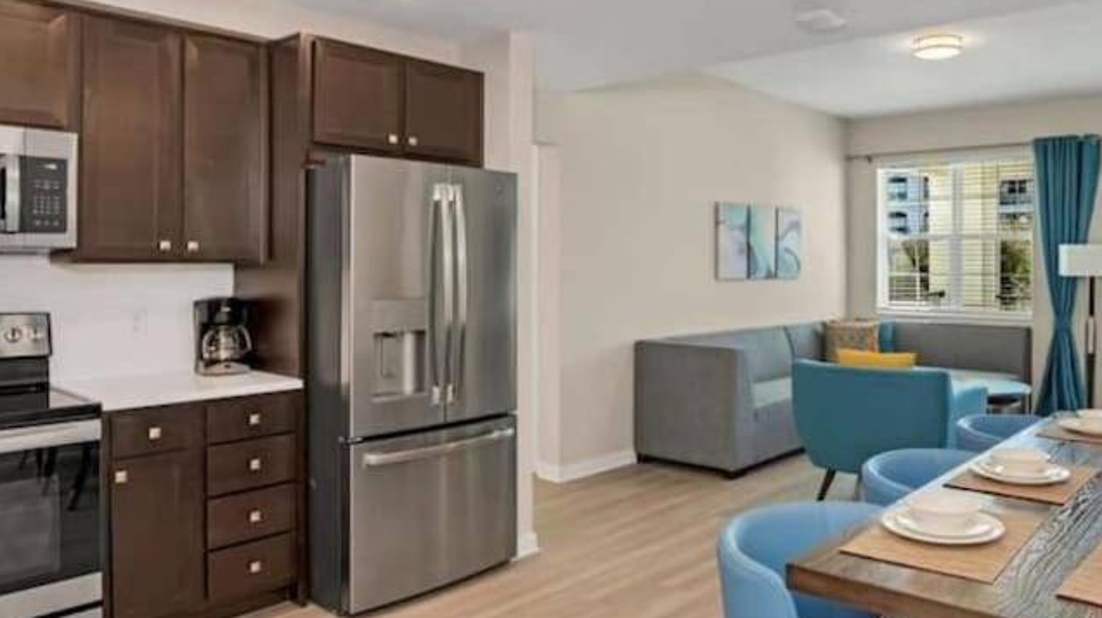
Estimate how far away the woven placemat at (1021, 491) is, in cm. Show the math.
Edge pixels: (944, 482), (1086, 484)
True size ≈ 36.7 cm
Size in the image = sqrt((1086 - 944)^2 + (484 - 482)^2) = 142 px
Focal length ≈ 880 px
Depth = focal length * true size / size in the image = 880 * 36.7 / 142 = 227.4 cm
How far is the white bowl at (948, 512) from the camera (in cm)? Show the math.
Edge pixels: (902, 503), (983, 503)
True size ≈ 17.4 cm
Size in the image = 983 - 902 = 81 px
Depth = focal length * true size / size in the image = 880 * 17.4 / 81 = 189.0 cm
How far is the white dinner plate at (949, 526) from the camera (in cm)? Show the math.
Edge pixels: (879, 522), (1004, 529)
True size ≈ 26.6 cm
Size in the image = sqrt((1004 - 879)^2 + (529 - 522)^2) = 125 px
Depth = focal length * true size / size in the image = 880 * 26.6 / 125 = 187.3 cm
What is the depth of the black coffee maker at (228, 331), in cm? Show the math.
Edge pixels: (224, 297), (224, 374)
True size ≈ 31.7 cm
Size in the image = 374 - 297 = 77 px
Depth = focal length * true size / size in the image = 880 * 31.7 / 77 = 362.3 cm
